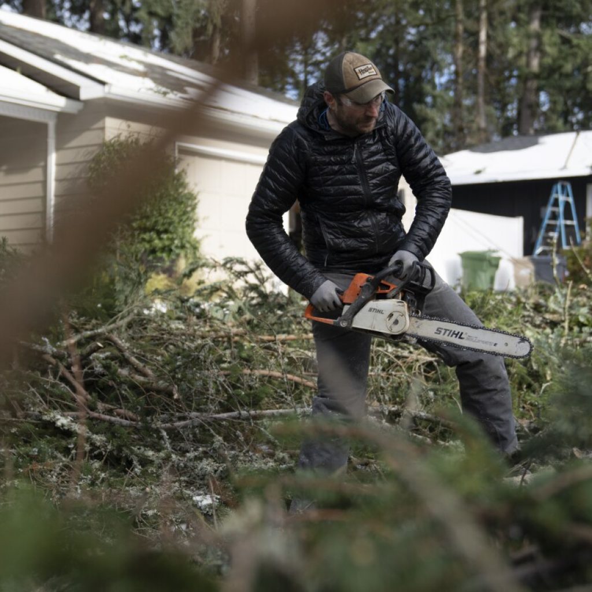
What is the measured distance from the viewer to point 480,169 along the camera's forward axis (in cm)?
2066

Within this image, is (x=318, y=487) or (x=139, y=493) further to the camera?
(x=139, y=493)

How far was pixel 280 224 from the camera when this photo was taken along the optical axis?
11.3ft

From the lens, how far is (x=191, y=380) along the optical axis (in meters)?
4.15

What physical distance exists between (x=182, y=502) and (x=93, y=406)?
1346 mm

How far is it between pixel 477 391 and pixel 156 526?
59.1 inches

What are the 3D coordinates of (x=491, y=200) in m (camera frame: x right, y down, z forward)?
(5.53, -2.69, 21.41)

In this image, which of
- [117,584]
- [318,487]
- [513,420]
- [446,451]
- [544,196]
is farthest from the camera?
[544,196]

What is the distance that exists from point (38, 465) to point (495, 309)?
389cm

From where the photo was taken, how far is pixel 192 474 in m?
3.52

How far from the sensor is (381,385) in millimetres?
4438

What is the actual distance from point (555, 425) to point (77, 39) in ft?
41.1

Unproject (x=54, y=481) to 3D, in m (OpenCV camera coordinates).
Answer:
(-1.02, 0.78, 3.20)

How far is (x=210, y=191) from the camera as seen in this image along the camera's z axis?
10.9 meters

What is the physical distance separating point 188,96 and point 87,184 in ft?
0.41

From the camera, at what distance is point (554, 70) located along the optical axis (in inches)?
1203

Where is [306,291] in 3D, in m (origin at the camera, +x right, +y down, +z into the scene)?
(0.04, -0.02, 3.28)

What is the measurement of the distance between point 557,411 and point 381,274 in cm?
188

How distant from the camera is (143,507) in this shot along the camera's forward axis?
288cm

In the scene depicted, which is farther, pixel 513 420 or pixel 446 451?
pixel 513 420

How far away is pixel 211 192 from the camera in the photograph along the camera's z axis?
1091 cm

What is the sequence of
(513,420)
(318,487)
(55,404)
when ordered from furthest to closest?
(55,404) → (513,420) → (318,487)

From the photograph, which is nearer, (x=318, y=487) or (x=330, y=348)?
(x=318, y=487)
